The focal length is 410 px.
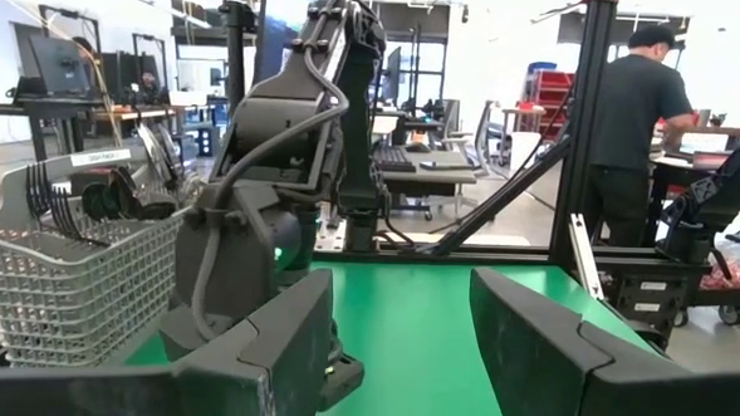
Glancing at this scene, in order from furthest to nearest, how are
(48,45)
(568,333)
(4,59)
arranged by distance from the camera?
(4,59) → (48,45) → (568,333)

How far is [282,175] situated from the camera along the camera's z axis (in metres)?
0.295

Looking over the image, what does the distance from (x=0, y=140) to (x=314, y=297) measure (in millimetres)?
5786

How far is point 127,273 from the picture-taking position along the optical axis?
42.5 cm

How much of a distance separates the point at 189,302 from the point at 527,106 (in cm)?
512.6

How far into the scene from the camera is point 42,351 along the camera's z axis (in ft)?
1.227

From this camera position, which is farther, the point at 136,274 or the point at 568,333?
the point at 136,274

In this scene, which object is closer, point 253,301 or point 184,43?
point 253,301

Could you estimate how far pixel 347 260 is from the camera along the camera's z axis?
0.714 m

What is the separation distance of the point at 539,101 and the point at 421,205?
7.247ft

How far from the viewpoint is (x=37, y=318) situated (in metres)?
0.364

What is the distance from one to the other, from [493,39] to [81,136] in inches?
172.15

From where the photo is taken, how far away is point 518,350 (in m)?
0.079

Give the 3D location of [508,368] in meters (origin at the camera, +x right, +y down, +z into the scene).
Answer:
(0.029, 0.034, 0.084)

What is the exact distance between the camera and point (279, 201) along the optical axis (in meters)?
0.276

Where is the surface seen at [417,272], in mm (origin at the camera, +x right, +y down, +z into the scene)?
(81, 108, 687)

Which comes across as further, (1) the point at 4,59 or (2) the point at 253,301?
(1) the point at 4,59

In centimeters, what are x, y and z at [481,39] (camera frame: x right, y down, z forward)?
(130.1, -195.6, 475.6)

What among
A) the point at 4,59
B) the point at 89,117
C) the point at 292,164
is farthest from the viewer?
the point at 4,59

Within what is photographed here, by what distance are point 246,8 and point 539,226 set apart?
297.0cm

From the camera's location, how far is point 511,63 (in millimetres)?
4828

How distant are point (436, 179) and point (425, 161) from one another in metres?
0.162

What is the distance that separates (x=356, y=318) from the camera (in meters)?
0.535
